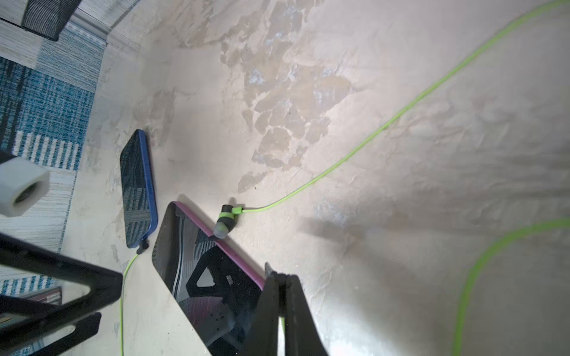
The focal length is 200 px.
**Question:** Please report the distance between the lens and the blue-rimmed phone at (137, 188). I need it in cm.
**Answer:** 27.2 cm.

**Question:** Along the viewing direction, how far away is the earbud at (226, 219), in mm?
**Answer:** 165 mm.

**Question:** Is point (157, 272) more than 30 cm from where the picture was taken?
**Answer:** No.

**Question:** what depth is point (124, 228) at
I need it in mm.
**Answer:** 300 mm.

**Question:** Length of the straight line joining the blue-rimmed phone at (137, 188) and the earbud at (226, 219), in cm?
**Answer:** 18.6 cm.

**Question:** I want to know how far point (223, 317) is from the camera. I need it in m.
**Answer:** 0.161 m.

